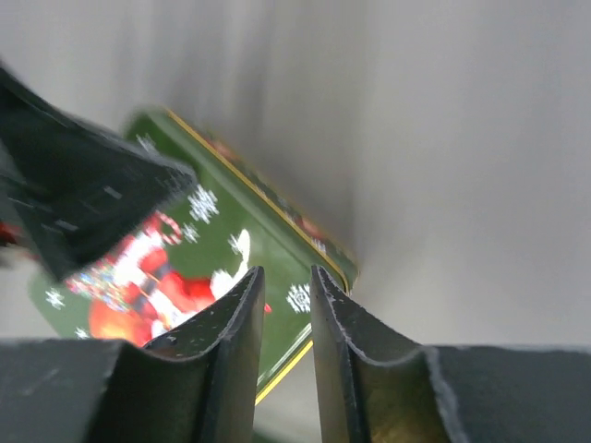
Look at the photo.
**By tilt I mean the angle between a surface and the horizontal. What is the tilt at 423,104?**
~0 degrees

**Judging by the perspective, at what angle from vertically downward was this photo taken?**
~17 degrees

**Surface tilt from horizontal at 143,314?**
~2 degrees

